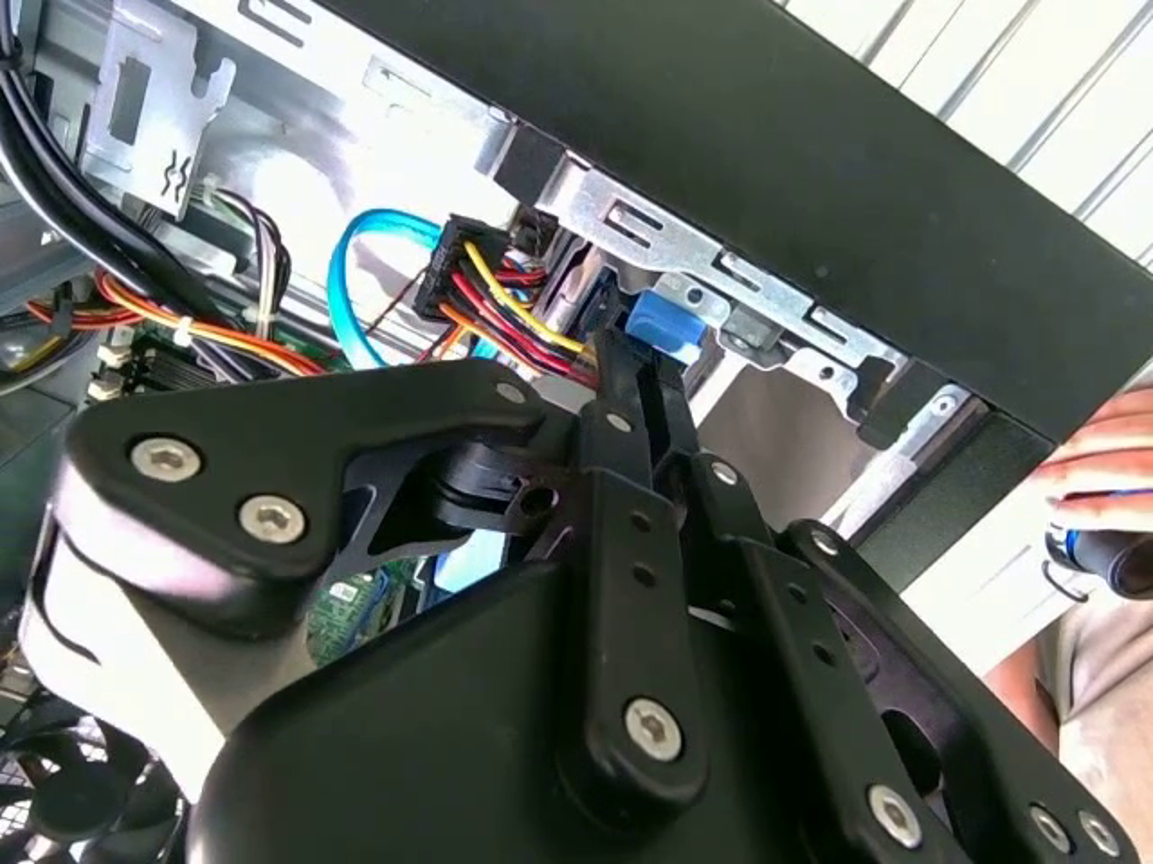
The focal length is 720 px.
the blue carrier how wide
Use cm. Use a full sentence. A gripper closing on the blue carrier needs an opening of about 1.0 centimeters.
Distance of the blue carrier from the lens (cm)? Use a full sentence. The estimated depth of the blue carrier from the camera is 15.2 centimeters.
Measure longest side of the blue carrier. Use cm. Use a full sentence. The true length of the blue carrier, not its pixel size, is 1.7 centimeters.
